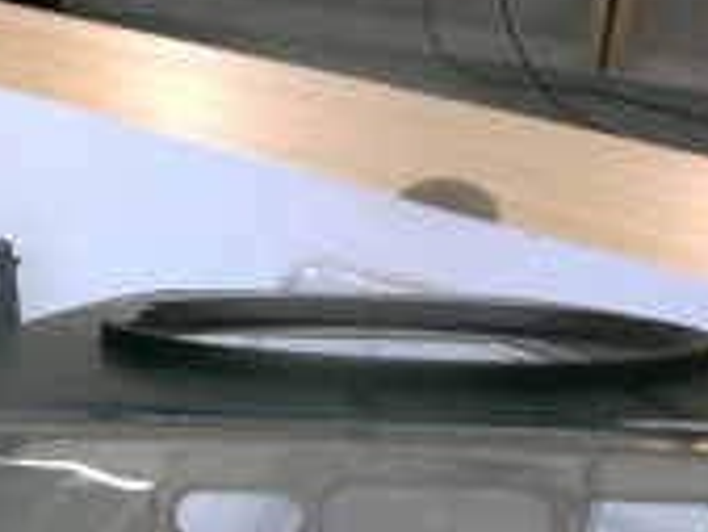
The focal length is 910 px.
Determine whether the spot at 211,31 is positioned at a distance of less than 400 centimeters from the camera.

Yes

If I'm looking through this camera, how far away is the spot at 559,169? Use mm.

438 millimeters

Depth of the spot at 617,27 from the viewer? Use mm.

1528 millimeters

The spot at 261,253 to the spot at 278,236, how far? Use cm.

1.1 centimeters

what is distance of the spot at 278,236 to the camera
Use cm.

38.3 centimeters

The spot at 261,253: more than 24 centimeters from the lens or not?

Yes

